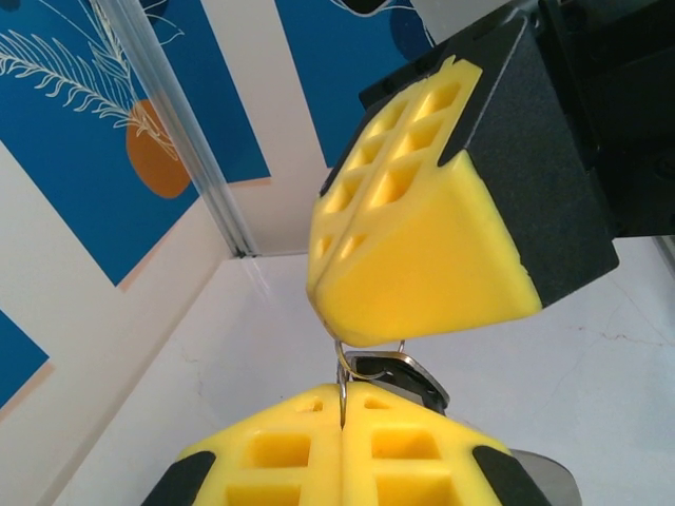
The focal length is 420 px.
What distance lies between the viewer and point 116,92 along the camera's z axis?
2.029 feet

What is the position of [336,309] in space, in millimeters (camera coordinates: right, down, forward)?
(0, 11, 82)

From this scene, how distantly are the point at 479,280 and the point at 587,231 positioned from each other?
0.032 metres

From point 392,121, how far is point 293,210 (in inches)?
27.50

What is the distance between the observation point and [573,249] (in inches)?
3.38

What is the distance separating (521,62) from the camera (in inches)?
3.08

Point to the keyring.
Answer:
(342, 371)

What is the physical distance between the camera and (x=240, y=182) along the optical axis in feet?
2.585

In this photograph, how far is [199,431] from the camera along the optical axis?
19.98 inches

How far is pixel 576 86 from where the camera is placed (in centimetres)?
9.7

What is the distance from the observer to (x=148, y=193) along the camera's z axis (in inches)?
26.10

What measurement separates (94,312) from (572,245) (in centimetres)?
61.2

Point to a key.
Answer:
[409, 373]

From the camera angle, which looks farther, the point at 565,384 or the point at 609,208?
the point at 565,384

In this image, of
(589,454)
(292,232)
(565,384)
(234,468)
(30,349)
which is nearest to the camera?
(234,468)

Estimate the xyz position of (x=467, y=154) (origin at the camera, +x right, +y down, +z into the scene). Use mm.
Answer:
(22, -17, 71)

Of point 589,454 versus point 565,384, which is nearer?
point 589,454

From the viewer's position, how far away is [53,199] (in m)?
0.517

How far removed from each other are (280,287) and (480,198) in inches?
25.38
